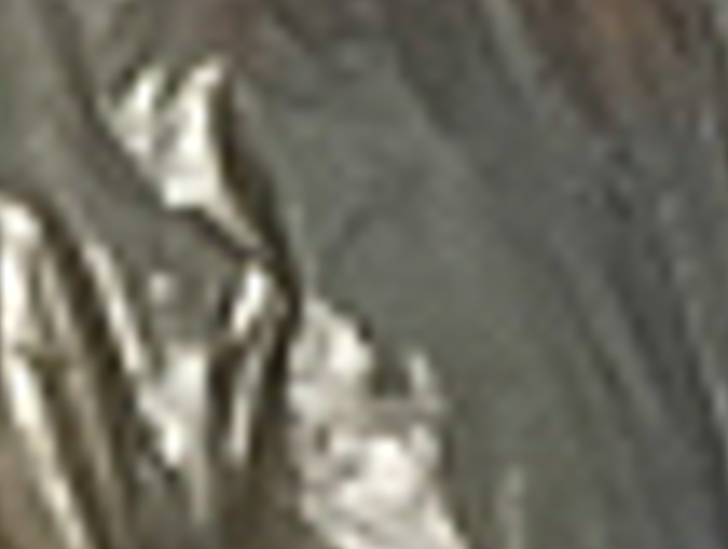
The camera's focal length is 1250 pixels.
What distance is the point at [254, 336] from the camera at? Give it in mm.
122

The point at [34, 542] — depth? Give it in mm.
117

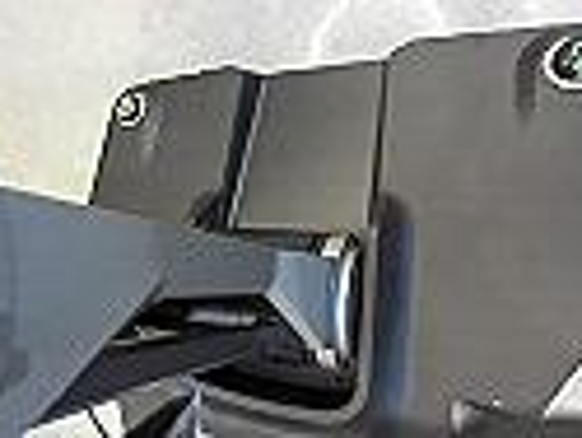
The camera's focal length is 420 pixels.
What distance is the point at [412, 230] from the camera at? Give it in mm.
412

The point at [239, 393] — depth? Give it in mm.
397

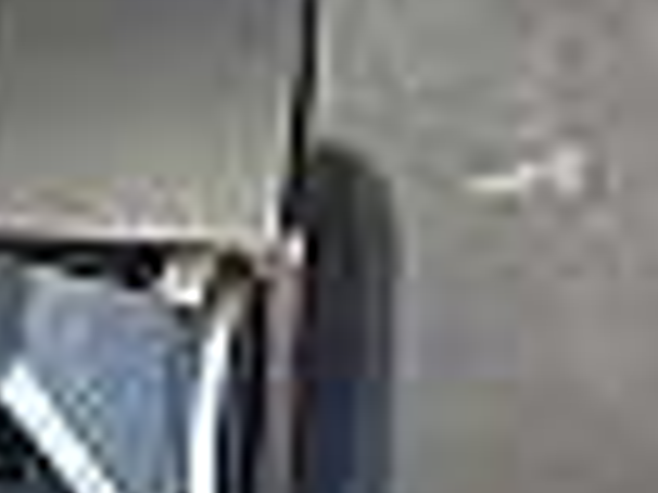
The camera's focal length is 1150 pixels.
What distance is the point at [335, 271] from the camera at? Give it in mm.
427

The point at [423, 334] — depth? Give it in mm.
422

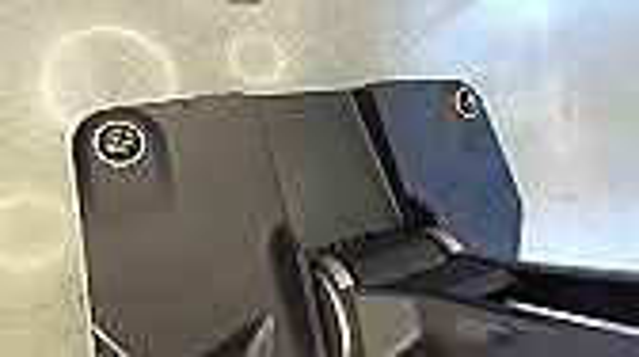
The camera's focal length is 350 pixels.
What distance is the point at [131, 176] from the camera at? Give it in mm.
403

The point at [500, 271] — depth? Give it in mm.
332

